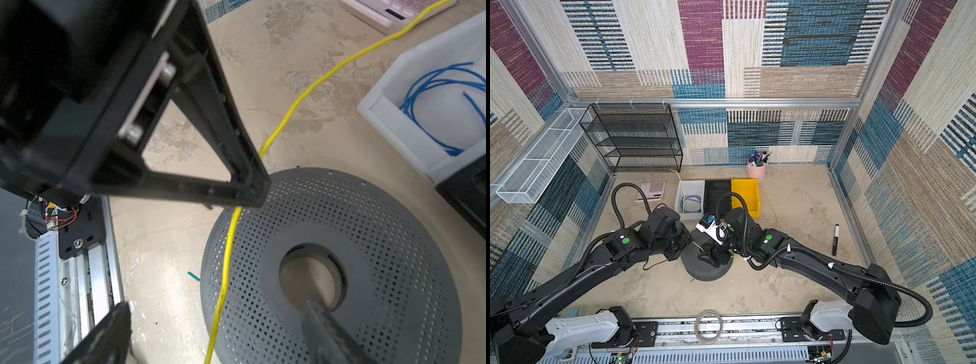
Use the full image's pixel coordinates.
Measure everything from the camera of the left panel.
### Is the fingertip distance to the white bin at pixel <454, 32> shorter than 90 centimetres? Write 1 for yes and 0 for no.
1

